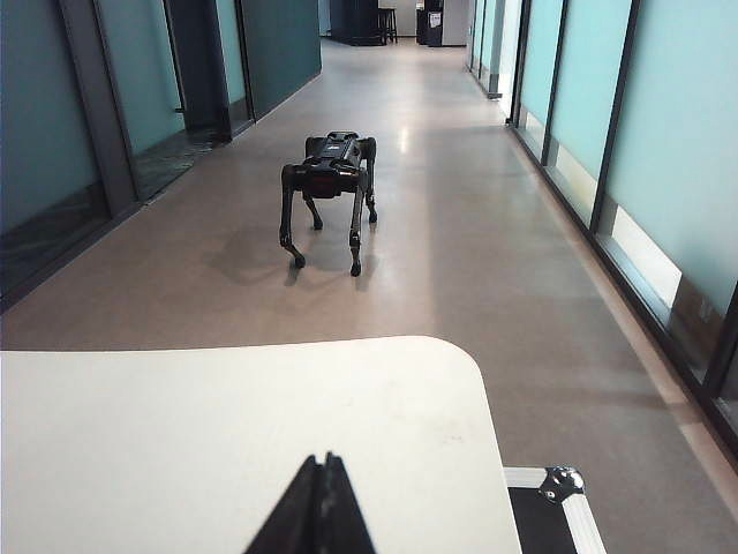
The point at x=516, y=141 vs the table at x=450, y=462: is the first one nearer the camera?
no

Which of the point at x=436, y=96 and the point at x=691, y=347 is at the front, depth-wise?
The point at x=691, y=347 sits closer.

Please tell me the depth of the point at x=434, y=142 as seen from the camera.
14 ft from the camera.

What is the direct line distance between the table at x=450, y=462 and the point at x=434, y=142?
My estimate is 14 ft.

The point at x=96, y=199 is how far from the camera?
The point at x=96, y=199 sits about 9 ft away.

